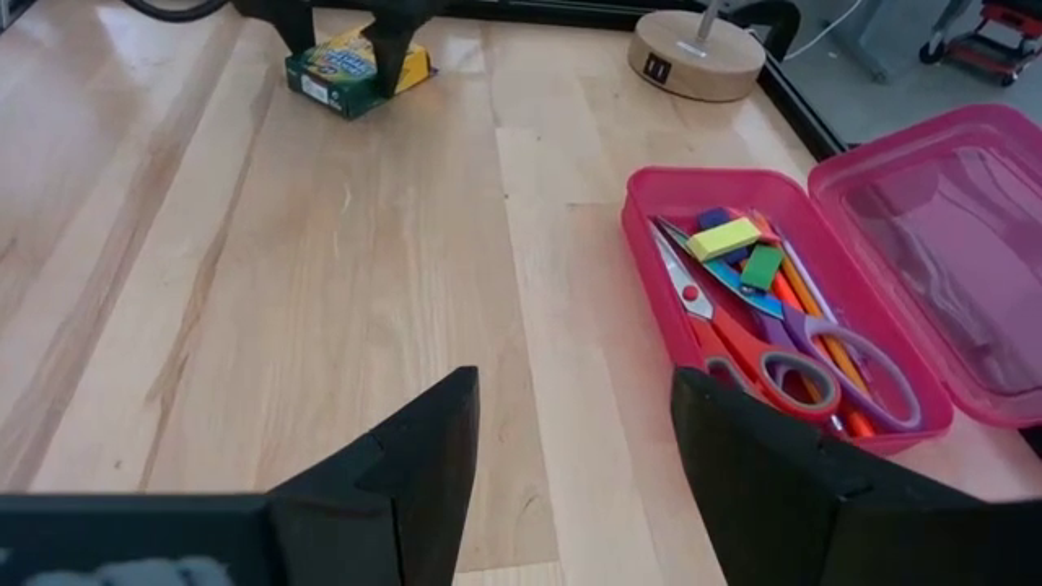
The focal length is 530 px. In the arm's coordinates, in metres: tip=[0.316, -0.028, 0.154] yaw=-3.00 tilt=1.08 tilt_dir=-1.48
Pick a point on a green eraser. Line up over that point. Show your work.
Green eraser: at (766, 259)
Going straight down, the gripper lands at: (505, 584)
Error right in the picture ≈ 0.173 m
Error up in the picture ≈ 0.202 m
Picture right, in the arm's axes = (cos(yaw), sin(yaw)) = (cos(-3.00), sin(-3.00)) = (-0.990, -0.141)
Picture up, in the arm's axes = (-sin(yaw), cos(yaw)) = (0.141, -0.990)
Move = error right × picture right + error up × picture up = 0.173 × (-0.990, -0.141) + 0.202 × (0.141, -0.990) = (-0.143, -0.224) m
New position = tip + move = (0.316, -0.028) + (-0.143, -0.224) = (0.173, -0.252) m
Distance to move = √((-0.143)² + (-0.224)²) = 0.266 m
Lined up before moving (within 0.02 m)? 0.266 ≥ 0.02, so no
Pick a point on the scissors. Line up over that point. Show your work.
Scissors: at (793, 327)
Going straight down, the gripper lands at: (505, 584)
Error right in the picture ≈ 0.174 m
Error up in the picture ≈ 0.144 m
Picture right, in the arm's axes = (cos(yaw), sin(yaw)) = (cos(-3.00), sin(-3.00)) = (-0.990, -0.141)
Picture up, in the arm's axes = (-sin(yaw), cos(yaw)) = (0.141, -0.990)
Move = error right × picture right + error up × picture up = 0.174 × (-0.990, -0.141) + 0.144 × (0.141, -0.990) = (-0.152, -0.167) m
New position = tip + move = (0.316, -0.028) + (-0.152, -0.167) = (0.164, -0.195) m
Distance to move = √((-0.152)² + (-0.167)²) = 0.226 m
Lined up before moving (within 0.02 m)? 0.226 ≥ 0.02, so no
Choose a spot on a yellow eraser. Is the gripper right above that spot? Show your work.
Yellow eraser: at (733, 235)
Going straight down, the gripper lands at: (505, 584)
Error right in the picture ≈ 0.153 m
Error up in the picture ≈ 0.220 m
Picture right, in the arm's axes = (cos(yaw), sin(yaw)) = (cos(-3.00), sin(-3.00)) = (-0.990, -0.141)
Picture up, in the arm's axes = (-sin(yaw), cos(yaw)) = (0.141, -0.990)
Move = error right × picture right + error up × picture up = 0.153 × (-0.990, -0.141) + 0.220 × (0.141, -0.990) = (-0.120, -0.239) m
New position = tip + move = (0.316, -0.028) + (-0.120, -0.239) = (0.196, -0.267) m
Distance to move = √((-0.120)² + (-0.239)²) = 0.267 m
Lined up (within 0.02 m)? 0.267 ≥ 0.02, so no
